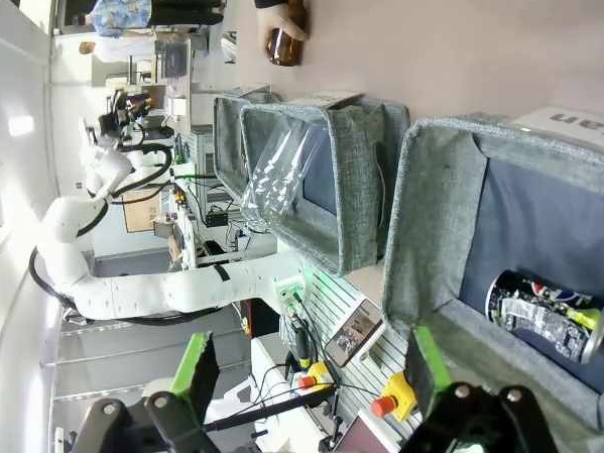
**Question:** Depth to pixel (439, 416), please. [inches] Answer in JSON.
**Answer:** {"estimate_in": 3}

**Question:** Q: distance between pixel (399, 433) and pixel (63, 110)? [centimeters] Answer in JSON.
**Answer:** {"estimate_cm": 592}

